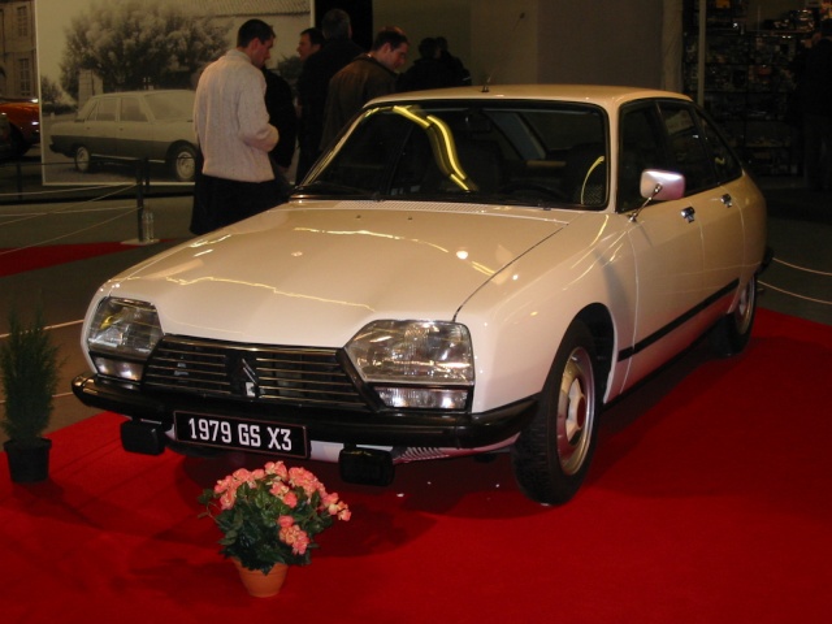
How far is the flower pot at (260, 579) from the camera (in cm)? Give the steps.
Endpoints: (233, 562), (288, 566)
Actual size ~ 16.7 cm
Apparent size = sqrt((288 - 233)**2 + (566 - 562)**2) = 55 px
Focal length ~ 1270 px
Distance from the camera = focal length * actual size / apparent size = 1270 * 16.7 / 55 = 385.6 cm
